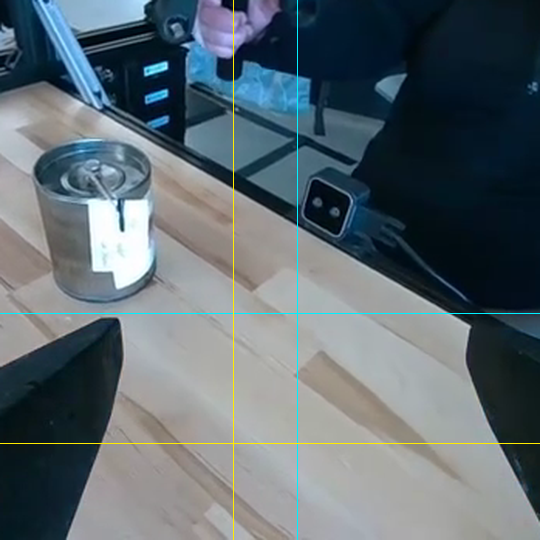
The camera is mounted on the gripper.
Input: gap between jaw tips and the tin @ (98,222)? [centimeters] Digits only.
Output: 23.7
